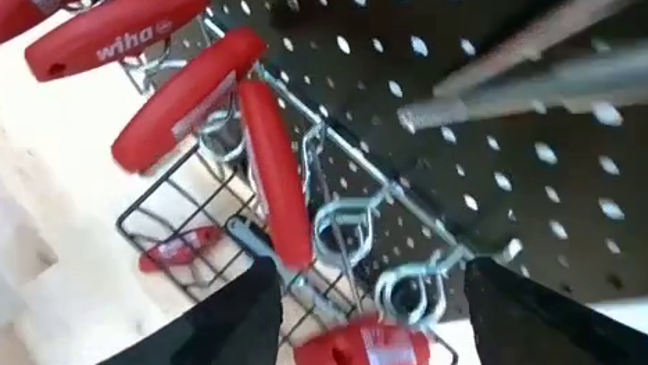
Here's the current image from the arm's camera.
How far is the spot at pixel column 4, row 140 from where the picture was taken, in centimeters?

42.9 centimetres.

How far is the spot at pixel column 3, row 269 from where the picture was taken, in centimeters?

39.3 centimetres.

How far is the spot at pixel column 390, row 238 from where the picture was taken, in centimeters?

26.0 centimetres.

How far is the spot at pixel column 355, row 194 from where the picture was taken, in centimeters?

24.9 centimetres.

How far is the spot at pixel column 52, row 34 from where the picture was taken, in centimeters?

17.5 centimetres.

